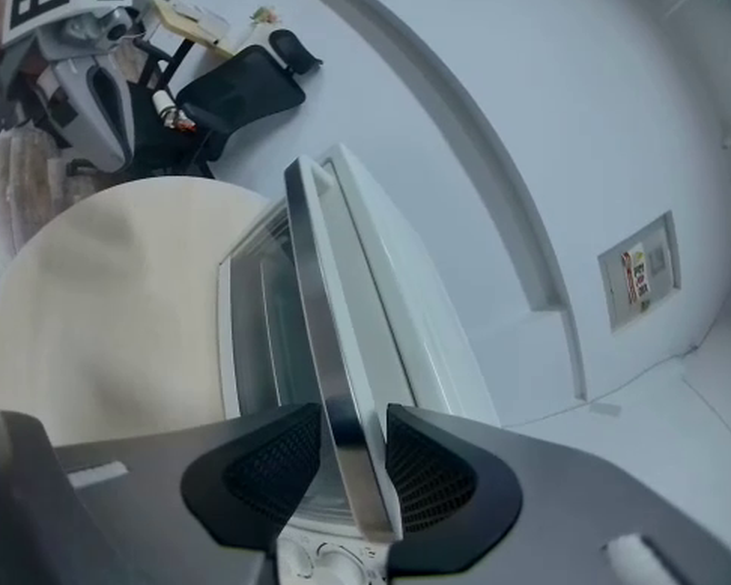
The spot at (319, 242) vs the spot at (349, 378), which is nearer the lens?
spot at (349, 378)

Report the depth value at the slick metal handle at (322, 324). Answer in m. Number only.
0.125

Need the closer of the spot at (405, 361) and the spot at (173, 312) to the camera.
spot at (405, 361)

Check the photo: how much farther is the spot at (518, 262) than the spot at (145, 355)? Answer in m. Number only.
0.813

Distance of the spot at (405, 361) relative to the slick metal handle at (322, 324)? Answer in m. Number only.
0.053

